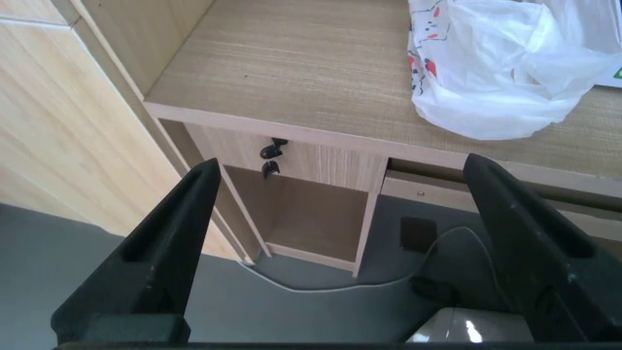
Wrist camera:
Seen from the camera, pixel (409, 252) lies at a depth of 103 cm.
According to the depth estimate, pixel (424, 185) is 45 cm from the camera.
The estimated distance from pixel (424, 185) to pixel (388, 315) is 63 cm.
